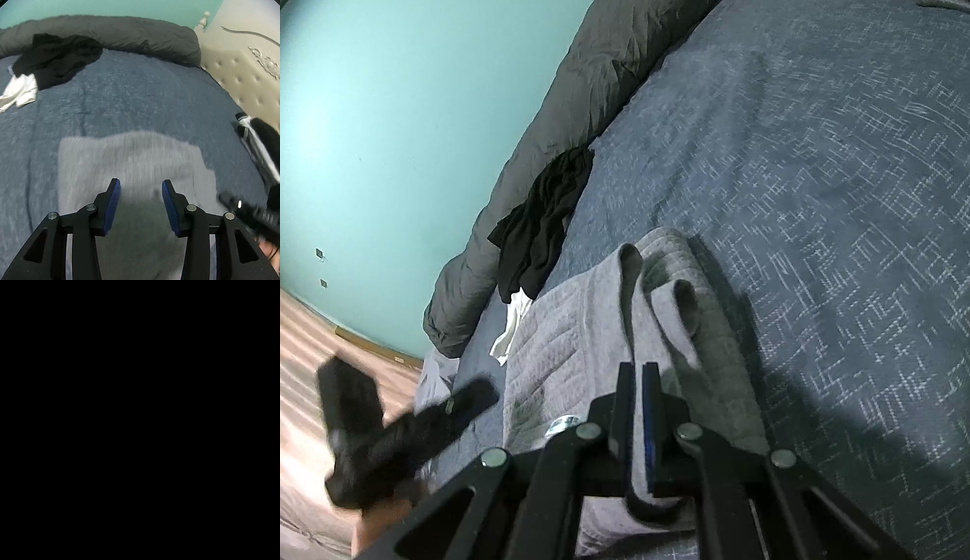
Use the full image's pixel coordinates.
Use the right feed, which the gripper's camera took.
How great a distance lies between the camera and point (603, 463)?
0.07 meters

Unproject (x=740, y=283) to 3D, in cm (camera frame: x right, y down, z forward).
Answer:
(7.7, 0.2, 19.2)

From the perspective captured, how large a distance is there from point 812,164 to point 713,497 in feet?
0.69

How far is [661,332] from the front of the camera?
0.15 metres

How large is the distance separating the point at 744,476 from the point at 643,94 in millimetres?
779

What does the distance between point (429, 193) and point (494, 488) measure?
4.701ft

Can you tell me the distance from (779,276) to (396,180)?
59.84 inches

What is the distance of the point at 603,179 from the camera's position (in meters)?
0.57

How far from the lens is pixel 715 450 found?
0.222ft

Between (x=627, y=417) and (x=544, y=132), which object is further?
(x=544, y=132)

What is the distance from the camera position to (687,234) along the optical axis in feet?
0.88

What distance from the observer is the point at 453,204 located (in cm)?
116.9

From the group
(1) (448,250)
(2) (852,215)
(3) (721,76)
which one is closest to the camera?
(2) (852,215)

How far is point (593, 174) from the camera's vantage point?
68.2cm

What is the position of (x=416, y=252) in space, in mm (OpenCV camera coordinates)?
(-1076, -152, 1303)

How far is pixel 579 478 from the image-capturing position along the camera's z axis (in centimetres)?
6.3

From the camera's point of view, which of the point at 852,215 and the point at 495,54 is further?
the point at 495,54
